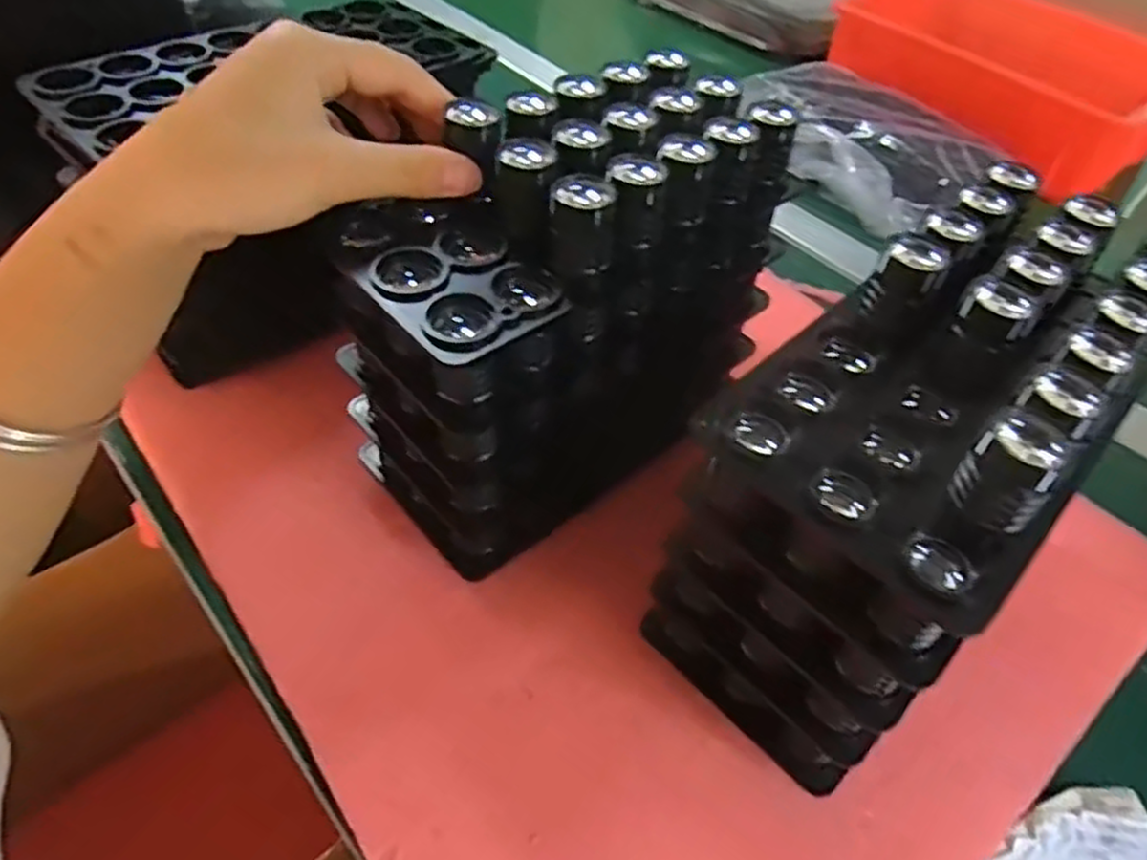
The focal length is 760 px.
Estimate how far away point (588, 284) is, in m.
0.30
